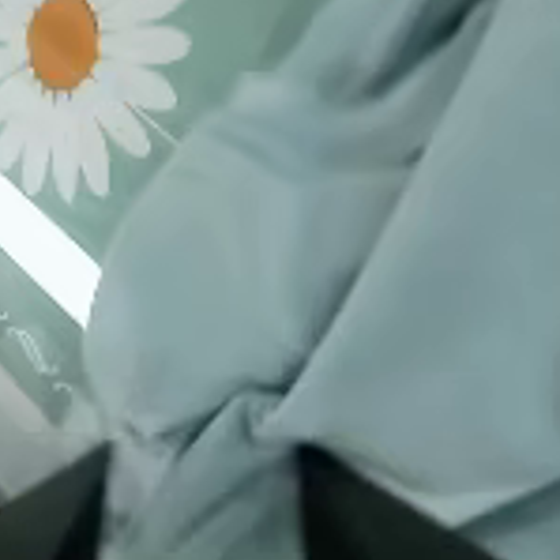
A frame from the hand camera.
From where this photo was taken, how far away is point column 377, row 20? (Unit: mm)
265 mm

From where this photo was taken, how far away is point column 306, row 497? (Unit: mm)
184 mm

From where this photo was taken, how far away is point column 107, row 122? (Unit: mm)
335 mm

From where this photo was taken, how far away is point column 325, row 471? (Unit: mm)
176 mm

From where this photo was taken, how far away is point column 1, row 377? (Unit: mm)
388 mm

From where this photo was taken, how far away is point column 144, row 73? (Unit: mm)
323 mm

